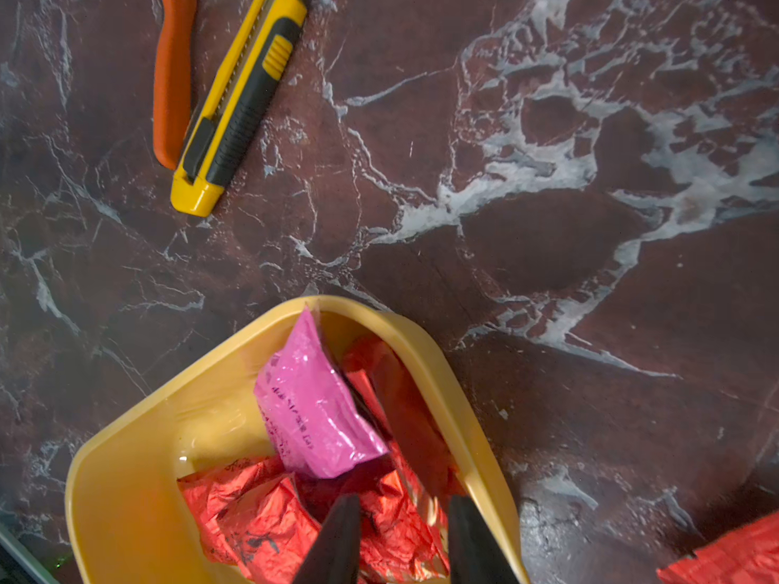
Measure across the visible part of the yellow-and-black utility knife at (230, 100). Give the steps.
Physical span ≈ 3.2 cm
Edge pixels: (210, 90), (262, 116)
Span in the image = √((262 − 210)² + (116 − 90)²) = 58 px
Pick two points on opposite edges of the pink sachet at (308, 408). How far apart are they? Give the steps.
Physical span ≈ 4.8 cm
Edge pixels: (277, 352), (344, 472)
Span in the image = √((344 − 277)² + (472 − 352)²) = 137 px
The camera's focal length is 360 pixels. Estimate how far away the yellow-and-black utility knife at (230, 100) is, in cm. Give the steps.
Distance = focal length × physical span / span in the image = 360 × 3.2 / 58 = 19.9 cm
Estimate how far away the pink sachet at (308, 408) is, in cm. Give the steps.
Distance = focal length × physical span / span in the image = 360 × 4.8 / 137 = 12.6 cm
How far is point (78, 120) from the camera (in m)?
0.282
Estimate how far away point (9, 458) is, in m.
0.360
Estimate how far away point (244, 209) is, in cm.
22.7
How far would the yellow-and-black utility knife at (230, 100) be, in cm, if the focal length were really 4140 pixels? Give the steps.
Distance = focal length × physical span / span in the image = 4140 × 3.2 / 58 = 228.4 cm
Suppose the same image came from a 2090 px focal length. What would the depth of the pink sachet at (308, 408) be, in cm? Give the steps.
Distance = focal length × physical span / span in the image = 2090 × 4.8 / 137 = 73.2 cm
